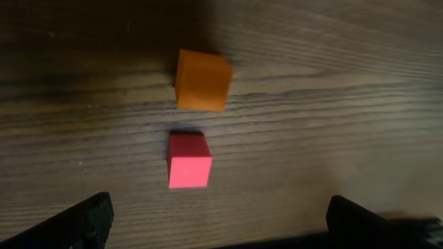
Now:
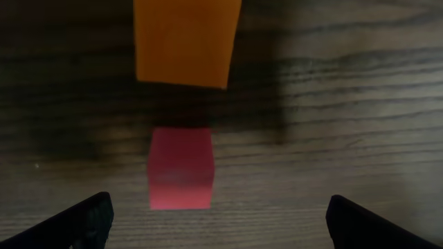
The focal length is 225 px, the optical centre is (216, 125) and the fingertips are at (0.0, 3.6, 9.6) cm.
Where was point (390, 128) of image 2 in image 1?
[315, 134]
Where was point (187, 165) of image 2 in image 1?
[195, 157]
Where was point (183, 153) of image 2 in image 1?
[192, 150]
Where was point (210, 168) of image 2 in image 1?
[208, 160]
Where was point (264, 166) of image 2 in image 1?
[238, 161]
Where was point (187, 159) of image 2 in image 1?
[195, 153]
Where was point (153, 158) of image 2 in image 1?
[171, 154]
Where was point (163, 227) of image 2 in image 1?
[163, 212]
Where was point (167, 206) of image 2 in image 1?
[180, 185]
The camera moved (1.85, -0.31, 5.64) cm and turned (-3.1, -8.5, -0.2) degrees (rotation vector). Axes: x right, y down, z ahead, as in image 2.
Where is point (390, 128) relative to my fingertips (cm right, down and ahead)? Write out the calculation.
Same point in image 1: (315, 134)
Lens distortion: small
Without the rotation = (315, 134) rotated by (3.1, 8.5, 0.2) degrees = (358, 122)
Disparity in x = 358 - 390 = -32 px
Pixels from centre = 358 - 216 = 142 px
Depth = (focal length · move right - pixels from centre · move ahead) / disparity = (225 · 1.85 - 142 · 5.64) / (-32) = (416.25 - 800.88) / (-32) = -384.63 / (-32) = 12.0 cm
Right of the camera = (x - centre x) · depth / focal length = (390 - 216) · 12.0 / 225 = 9.3 cm
Down from the camera = (y - centre y) · depth / focal length = (128 - 125) · 12.0 / 225 = 0.2 cm
From the fingertips = (right, down, depth) - fingertips = (9.3, 0.2, 12.0) - (0.0, 3.6, 9.6) = (9.3, -3.4, 2.4) cm
Would the fingertips close on that exact spot? no
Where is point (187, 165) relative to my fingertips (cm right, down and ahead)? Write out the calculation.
Same point in image 1: (195, 157)
Lens distortion: small
Without the rotation = (195, 157) rotated by (3.1, 8.5, 0.2) degrees = (228, 145)
Disparity in x = 228 - 187 = 41 px
Pixels from centre = 228 - 216 = 12 px
Depth = (focal length · move right - pixels from centre · move ahead) / disparity = (225 · 1.85 - 12 · 5.64) / 41 = (416.25 - 67.68) / 41 = 348.57 / 41 = 8.5 cm
Right of the camera = (x - centre x) · depth / focal length = (187 - 216) · 8.5 / 225 = -1.1 cm
Down from the camera = (y - centre y) · depth / focal length = (165 - 125) · 8.5 / 225 = 1.5 cm
From the fingertips = (right, down, depth) - fingertips = (-1.1, 1.5, 8.5) - (0.0, 3.6, 9.6) = (-1.1, -2.1, -1.1) cm
Would the fingertips close on that exact spot? no
